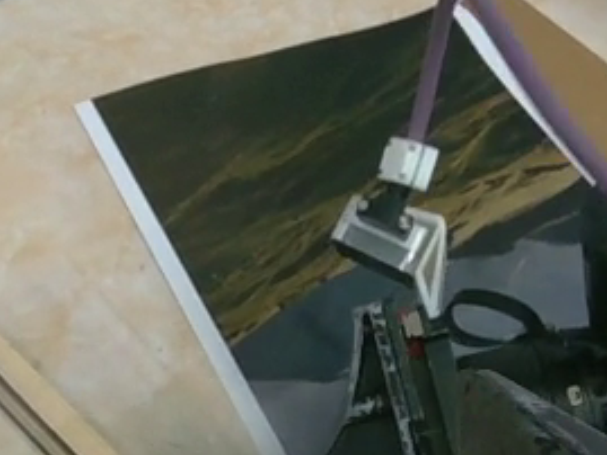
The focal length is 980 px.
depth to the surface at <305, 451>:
49.1 centimetres.
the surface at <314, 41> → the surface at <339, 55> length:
2.2 centimetres.
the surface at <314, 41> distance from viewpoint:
69.9 centimetres.
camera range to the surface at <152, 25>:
67.8 centimetres.
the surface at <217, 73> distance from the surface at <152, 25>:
6.4 centimetres.
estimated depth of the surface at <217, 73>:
65.7 centimetres.
